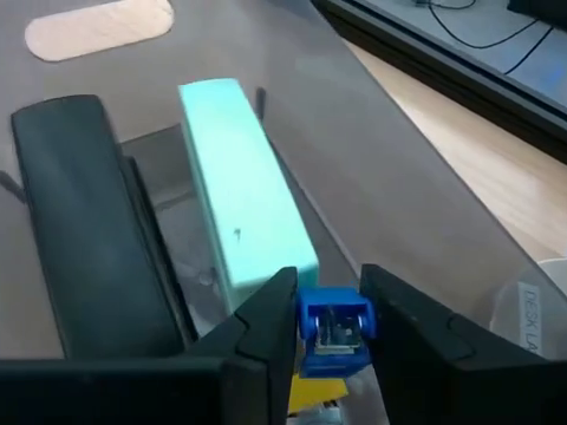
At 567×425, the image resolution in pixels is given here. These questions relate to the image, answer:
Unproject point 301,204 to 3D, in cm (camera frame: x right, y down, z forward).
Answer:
(0.9, -0.4, 19.3)

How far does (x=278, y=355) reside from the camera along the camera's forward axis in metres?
0.065

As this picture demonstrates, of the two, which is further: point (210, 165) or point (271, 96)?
point (271, 96)

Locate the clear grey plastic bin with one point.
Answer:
(408,177)

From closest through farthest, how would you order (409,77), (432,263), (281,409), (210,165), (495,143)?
(281,409) → (210,165) → (432,263) → (495,143) → (409,77)

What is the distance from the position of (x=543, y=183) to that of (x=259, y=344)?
216mm

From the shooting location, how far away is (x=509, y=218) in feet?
0.652

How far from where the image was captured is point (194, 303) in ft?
0.535

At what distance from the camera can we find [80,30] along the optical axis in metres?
0.243

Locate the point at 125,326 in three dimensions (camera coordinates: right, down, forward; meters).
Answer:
(-0.044, 0.032, 0.106)

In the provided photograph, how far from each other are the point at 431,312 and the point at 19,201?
0.620ft

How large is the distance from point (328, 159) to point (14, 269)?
156 mm

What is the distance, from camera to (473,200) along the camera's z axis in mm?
202

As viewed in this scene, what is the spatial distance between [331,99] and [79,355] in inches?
7.33

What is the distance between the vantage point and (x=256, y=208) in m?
0.127

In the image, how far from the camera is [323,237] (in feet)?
0.605

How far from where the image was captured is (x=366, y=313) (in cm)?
9.0

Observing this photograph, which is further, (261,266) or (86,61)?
(86,61)
